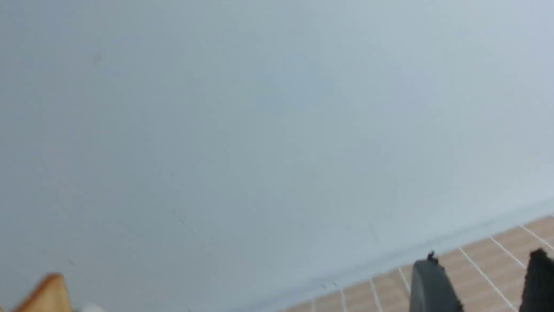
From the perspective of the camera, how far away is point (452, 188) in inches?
29.26

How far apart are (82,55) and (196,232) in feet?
1.008

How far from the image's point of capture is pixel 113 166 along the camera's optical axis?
73.9cm

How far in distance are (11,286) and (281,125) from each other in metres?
0.522

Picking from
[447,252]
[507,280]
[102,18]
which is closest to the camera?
[507,280]

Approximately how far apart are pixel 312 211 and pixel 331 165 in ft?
0.270

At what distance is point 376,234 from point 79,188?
1.534 feet

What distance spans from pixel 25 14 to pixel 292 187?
1.429ft

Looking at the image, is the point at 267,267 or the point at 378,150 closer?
the point at 378,150

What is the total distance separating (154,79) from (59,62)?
0.422ft

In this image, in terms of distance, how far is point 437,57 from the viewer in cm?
68.4

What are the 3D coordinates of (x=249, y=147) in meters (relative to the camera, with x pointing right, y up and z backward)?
(-0.042, 0.012, -0.728)

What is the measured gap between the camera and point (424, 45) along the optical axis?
0.680 meters

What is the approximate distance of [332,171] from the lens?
0.740 meters

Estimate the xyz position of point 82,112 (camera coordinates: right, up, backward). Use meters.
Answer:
(-0.278, 0.062, -0.711)

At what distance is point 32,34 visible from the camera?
67.6cm

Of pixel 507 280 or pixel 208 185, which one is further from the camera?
pixel 208 185

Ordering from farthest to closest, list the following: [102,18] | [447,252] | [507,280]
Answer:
[447,252] → [102,18] → [507,280]

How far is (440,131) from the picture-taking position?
0.716 metres

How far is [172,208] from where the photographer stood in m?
0.762

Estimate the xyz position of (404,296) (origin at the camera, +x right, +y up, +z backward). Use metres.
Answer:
(0.176, -0.193, -0.658)

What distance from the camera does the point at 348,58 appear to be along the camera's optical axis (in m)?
0.685

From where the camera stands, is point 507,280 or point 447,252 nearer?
point 507,280
